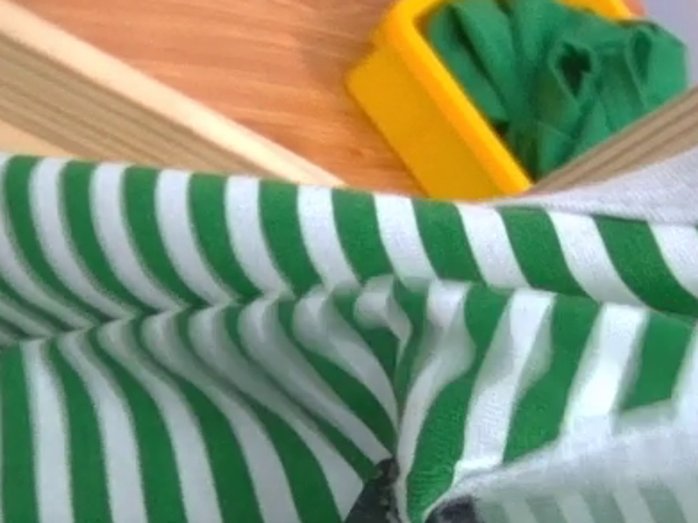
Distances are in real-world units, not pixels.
- point [586, 97] ↔ point [79, 0] distance: 289 mm
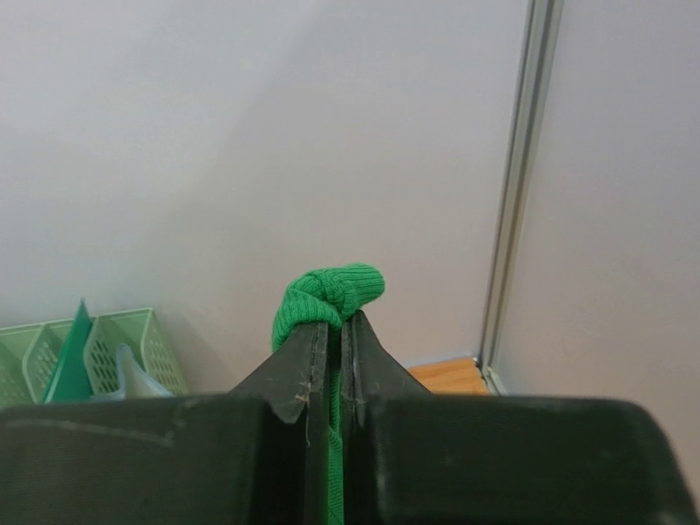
- point [175, 108] ↔ point [651, 236] distance: 566 mm
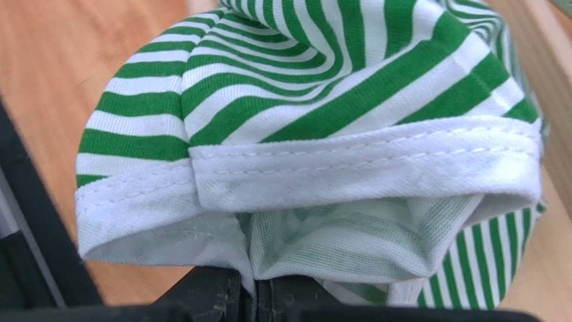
- point [390, 110] ↔ point [481, 62] distance: 18 mm
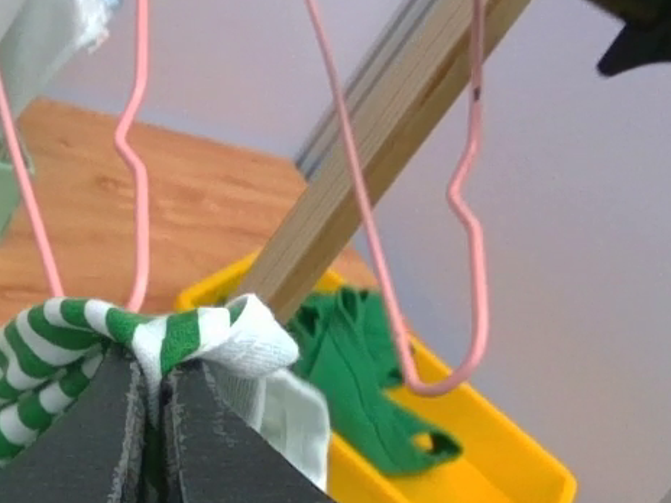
- point [168, 210] ↔ point [193, 185] distance: 85 mm
